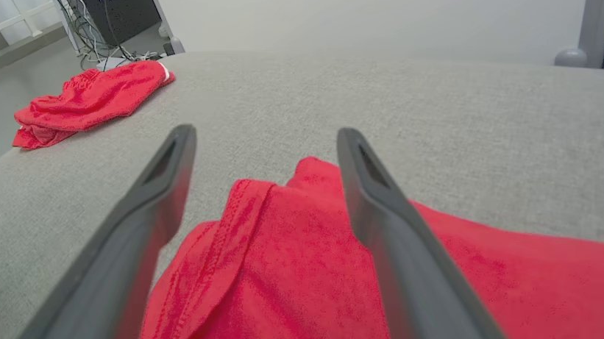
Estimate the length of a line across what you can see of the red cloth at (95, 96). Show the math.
Actual span ~ 18.5 cm
Edge pixels: (21, 125), (166, 70)
Apparent span = sqrt((166 - 21)**2 + (125 - 70)**2) = 155 px
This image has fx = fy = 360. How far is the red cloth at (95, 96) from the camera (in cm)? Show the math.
Depth = focal length * actual span / apparent span = 360 * 18.5 / 155 = 43.0 cm
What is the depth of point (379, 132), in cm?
27.5
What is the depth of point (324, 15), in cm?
74.0
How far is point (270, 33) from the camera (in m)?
0.86
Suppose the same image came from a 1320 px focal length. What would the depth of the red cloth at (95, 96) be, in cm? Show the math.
Depth = focal length * actual span / apparent span = 1320 * 18.5 / 155 = 157.5 cm
